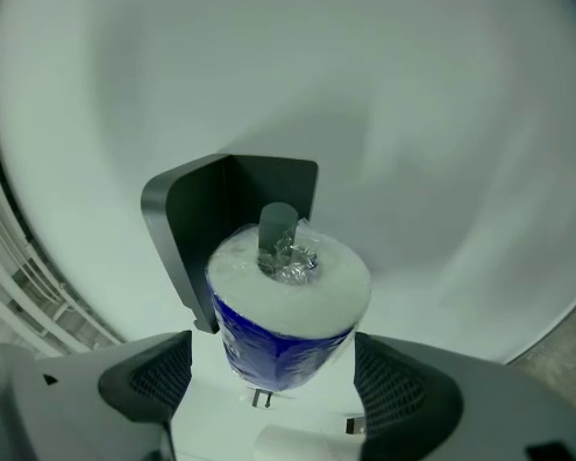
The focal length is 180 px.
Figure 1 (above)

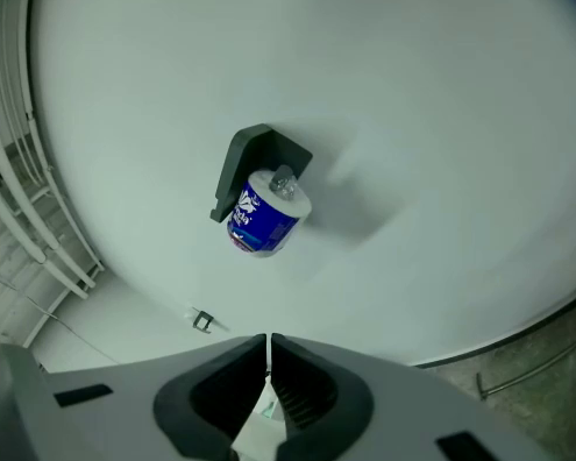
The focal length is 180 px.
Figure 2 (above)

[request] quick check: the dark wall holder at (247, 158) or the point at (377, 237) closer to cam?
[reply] dark wall holder at (247, 158)
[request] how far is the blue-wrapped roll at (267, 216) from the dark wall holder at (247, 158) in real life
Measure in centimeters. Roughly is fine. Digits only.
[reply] 10
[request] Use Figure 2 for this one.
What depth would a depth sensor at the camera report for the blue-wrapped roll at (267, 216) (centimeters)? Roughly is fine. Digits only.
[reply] 22
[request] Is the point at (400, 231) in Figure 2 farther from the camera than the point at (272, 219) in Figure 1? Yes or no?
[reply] Yes.
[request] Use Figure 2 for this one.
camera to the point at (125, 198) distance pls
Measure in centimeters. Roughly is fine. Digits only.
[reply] 52
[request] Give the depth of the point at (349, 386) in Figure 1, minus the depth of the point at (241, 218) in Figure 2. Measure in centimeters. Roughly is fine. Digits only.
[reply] 23
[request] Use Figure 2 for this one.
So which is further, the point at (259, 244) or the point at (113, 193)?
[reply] point at (113, 193)
